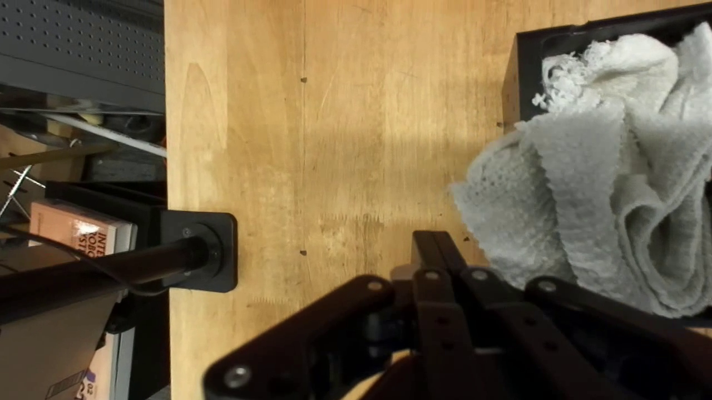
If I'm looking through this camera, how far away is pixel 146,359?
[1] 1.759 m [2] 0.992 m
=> 2
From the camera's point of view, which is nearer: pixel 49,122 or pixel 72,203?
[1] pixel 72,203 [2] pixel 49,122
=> 1
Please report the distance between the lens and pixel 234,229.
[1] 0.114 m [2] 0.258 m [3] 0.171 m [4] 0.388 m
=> 4
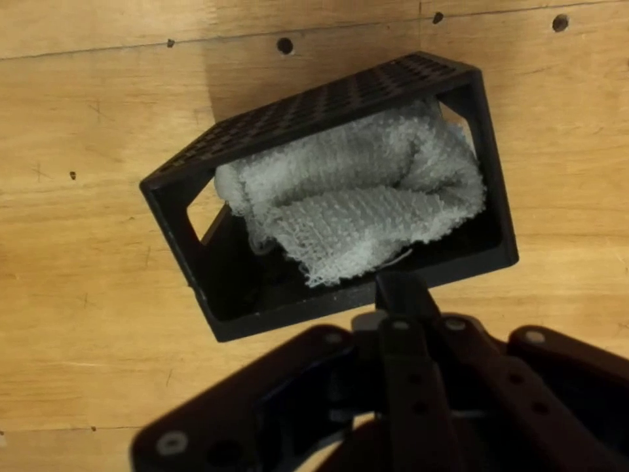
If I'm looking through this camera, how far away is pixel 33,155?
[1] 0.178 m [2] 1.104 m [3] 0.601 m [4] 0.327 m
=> 4
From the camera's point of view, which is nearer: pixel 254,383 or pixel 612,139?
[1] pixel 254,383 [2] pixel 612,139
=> 1
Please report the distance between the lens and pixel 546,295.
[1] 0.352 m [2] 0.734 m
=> 1
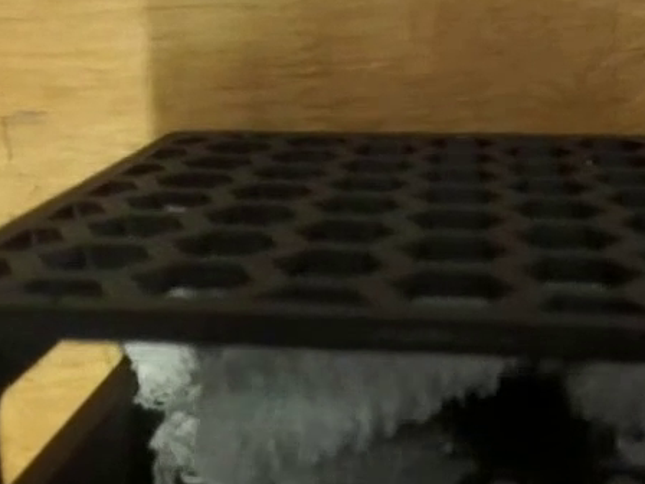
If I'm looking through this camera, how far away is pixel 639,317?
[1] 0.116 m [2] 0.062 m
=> 1
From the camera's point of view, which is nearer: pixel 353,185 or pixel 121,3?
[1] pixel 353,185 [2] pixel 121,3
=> 1
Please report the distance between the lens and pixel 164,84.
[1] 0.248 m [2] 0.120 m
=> 1
